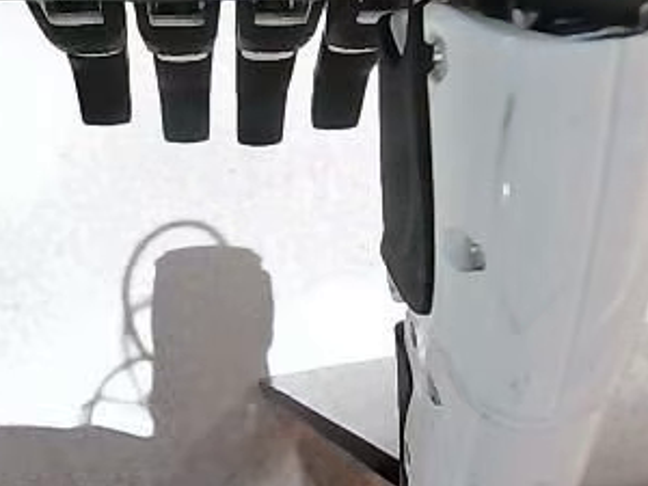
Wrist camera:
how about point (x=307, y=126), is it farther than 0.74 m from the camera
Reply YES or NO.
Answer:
NO
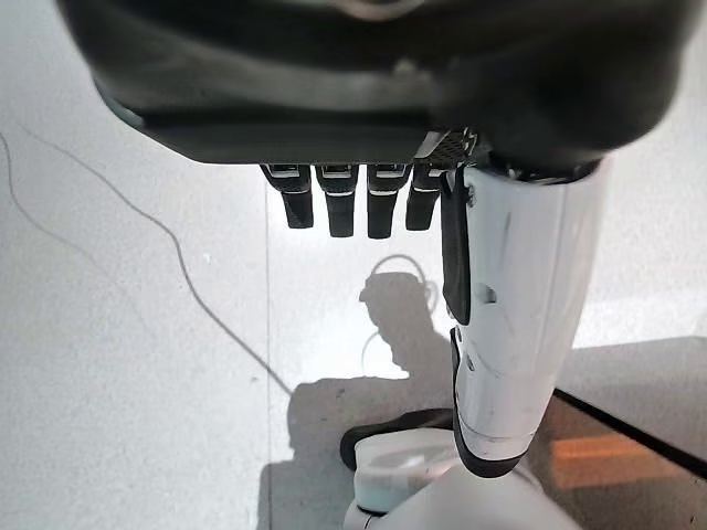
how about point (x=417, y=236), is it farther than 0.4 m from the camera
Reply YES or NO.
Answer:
YES
